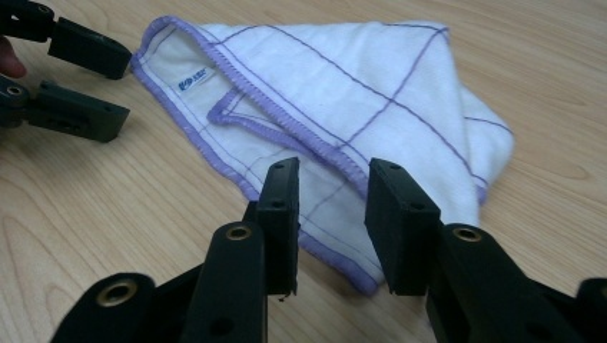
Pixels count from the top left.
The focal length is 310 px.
Measured from the camera, is the surface at x=514, y=26 farther than the surface at x=126, y=322? Write 1 for yes and 0 for no.
1
Measured from the camera, is the surface at x=344, y=195 farther than the surface at x=488, y=262? Write 1 for yes and 0 for no.
1
Measured from the camera, is the surface at x=544, y=327 farther than the surface at x=266, y=232? Write 1 for yes and 0 for no.
0
